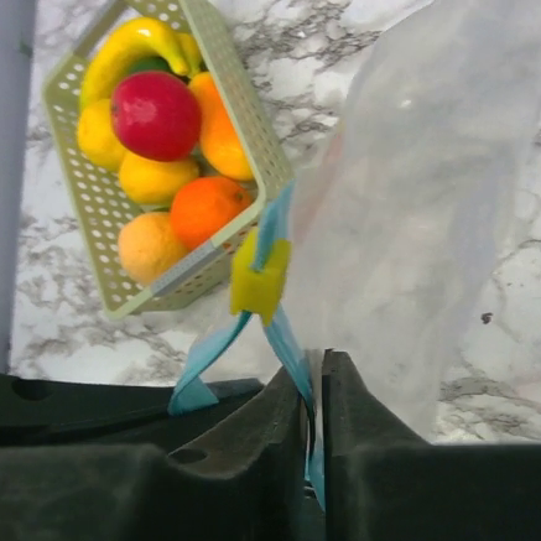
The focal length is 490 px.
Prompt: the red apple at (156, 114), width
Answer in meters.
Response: 0.072 meters.

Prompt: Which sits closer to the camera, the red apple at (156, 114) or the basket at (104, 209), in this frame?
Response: The red apple.

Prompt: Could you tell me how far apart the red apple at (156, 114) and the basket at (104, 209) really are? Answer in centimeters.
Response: 15.6 centimeters.

